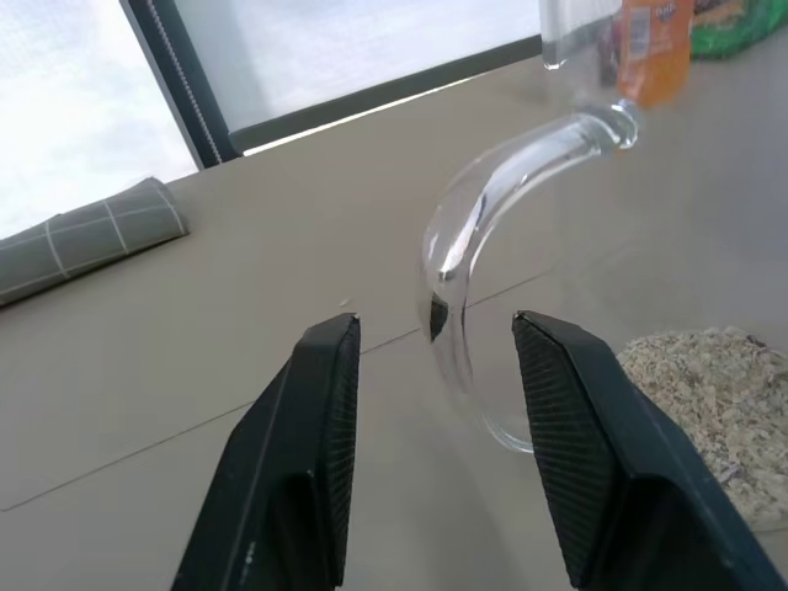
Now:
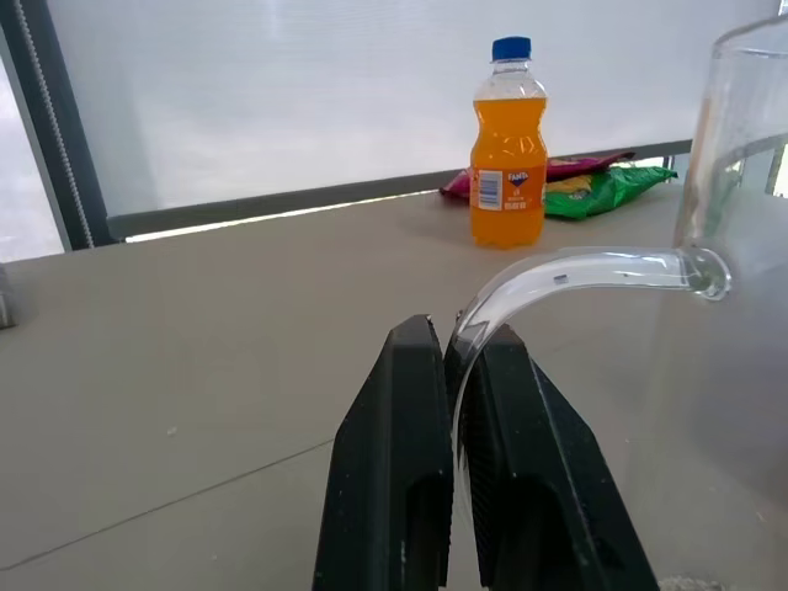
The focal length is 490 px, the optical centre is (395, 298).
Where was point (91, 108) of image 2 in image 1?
[197, 26]
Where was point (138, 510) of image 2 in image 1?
hidden
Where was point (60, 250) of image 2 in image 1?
[196, 170]
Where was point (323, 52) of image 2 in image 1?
out of view
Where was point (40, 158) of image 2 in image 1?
[163, 85]
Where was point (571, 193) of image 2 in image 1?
[720, 24]
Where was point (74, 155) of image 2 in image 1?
[191, 76]
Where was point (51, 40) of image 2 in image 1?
out of view
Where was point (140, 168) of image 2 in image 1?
[250, 78]
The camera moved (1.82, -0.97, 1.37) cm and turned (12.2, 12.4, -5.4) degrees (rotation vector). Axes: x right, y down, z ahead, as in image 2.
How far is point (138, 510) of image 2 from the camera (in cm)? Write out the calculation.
Match in image 1: hidden, so can't triangulate
Depth by eye ~ 16.1 cm
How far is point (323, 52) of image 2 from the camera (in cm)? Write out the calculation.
Match in image 1: out of view, so can't triangulate
Depth by eye ~ 66.5 cm
